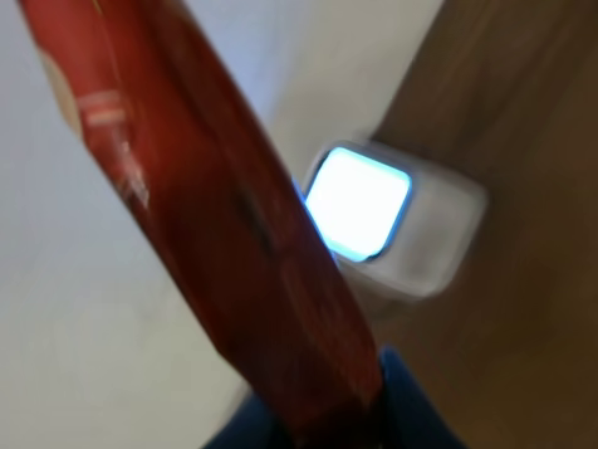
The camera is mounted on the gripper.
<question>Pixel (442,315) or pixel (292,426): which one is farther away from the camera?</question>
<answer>Pixel (442,315)</answer>
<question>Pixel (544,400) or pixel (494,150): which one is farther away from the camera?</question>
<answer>Pixel (494,150)</answer>
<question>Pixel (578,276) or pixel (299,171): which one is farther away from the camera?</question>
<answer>Pixel (299,171)</answer>
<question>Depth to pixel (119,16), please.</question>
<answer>5.0 cm</answer>
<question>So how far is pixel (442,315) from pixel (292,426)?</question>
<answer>28.7 cm</answer>
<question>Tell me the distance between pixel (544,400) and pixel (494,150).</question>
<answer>18.9 cm</answer>
